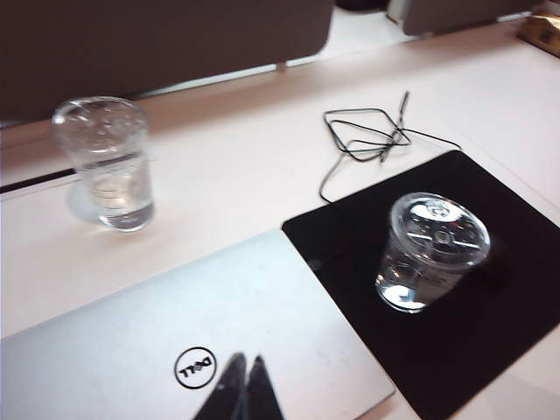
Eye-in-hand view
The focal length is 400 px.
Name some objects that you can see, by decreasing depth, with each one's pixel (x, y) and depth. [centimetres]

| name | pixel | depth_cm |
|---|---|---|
| thin black cable | [360, 150] | 65.8 |
| dark desk divider panel | [52, 52] | 55.5 |
| thin black cable | [42, 178] | 55.2 |
| black mouse pad | [439, 357] | 43.4 |
| clear plastic cup | [103, 137] | 40.4 |
| silver Dell laptop | [164, 346] | 39.8 |
| clear plastic cup | [434, 241] | 38.6 |

